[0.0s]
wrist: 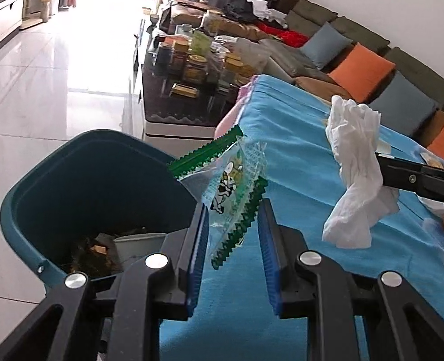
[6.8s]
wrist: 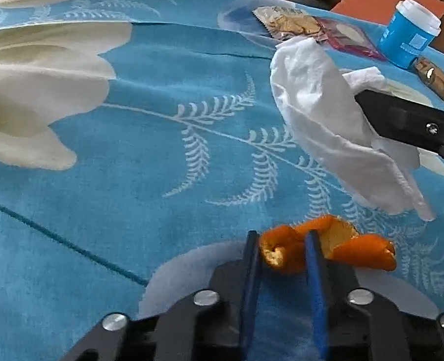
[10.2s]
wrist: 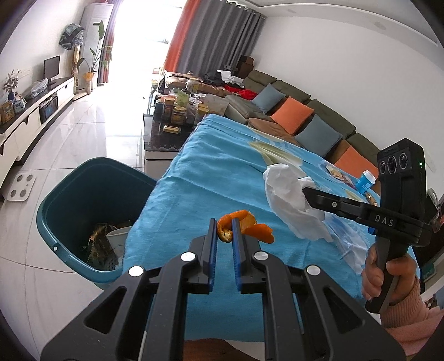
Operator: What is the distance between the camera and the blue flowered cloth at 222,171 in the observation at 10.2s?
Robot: ~0.264 m
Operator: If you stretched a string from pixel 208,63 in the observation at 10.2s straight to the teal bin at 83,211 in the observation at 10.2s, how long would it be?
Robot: ~3.643 m
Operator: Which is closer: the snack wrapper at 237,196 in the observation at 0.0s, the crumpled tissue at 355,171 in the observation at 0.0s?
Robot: the snack wrapper
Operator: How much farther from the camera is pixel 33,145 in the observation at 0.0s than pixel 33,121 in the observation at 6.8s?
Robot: 0.922 m
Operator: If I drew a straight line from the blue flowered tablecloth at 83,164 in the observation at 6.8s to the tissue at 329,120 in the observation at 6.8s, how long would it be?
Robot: ~0.111 m
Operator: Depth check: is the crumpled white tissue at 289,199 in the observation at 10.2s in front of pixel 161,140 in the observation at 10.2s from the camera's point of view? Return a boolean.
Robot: true
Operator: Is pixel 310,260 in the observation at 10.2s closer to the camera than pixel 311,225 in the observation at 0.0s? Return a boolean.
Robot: true
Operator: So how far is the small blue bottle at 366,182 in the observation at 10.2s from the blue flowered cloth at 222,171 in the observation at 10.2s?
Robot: ~0.510 m
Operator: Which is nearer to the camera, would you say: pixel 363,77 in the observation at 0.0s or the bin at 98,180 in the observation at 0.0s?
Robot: the bin at 98,180 in the observation at 0.0s
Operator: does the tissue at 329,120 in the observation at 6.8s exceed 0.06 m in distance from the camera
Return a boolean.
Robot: true
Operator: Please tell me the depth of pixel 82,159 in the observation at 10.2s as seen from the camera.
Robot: ~1.045 m
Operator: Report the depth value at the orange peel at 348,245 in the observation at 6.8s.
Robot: ~0.123 m
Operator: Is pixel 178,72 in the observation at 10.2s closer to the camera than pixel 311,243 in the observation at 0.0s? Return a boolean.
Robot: false
